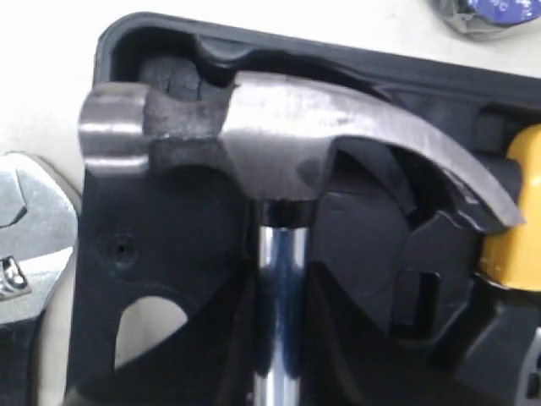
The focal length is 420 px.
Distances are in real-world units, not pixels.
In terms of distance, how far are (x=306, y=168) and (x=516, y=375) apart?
110 millimetres

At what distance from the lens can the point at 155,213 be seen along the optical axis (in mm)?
125

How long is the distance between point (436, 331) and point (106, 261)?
0.365 ft

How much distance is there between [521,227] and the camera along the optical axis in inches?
5.24

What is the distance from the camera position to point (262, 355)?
0.342 ft

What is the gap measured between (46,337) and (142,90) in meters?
0.10

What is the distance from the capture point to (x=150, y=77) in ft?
0.42

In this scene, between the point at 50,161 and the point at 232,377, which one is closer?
the point at 232,377

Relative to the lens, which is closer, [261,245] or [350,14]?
[261,245]

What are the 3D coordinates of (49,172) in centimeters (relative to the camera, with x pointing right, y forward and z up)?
(-7.2, 13.7, 0.4)

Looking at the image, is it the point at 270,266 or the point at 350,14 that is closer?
the point at 270,266

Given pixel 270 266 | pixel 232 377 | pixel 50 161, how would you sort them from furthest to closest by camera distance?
1. pixel 50 161
2. pixel 270 266
3. pixel 232 377

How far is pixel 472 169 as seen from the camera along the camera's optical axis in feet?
0.37

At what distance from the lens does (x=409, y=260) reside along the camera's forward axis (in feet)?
0.46

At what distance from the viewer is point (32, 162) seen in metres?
0.14

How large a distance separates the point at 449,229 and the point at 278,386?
0.257 ft

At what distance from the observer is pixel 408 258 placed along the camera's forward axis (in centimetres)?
14.0

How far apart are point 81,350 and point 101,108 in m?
0.08

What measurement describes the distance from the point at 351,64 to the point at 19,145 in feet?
0.36

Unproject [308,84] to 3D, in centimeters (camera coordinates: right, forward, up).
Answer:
(0.9, 9.3, 2.3)

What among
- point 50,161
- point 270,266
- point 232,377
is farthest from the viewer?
point 50,161

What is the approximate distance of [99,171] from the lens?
0.308 feet

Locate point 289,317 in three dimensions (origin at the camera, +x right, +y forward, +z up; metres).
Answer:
(0.005, 0.103, -0.033)
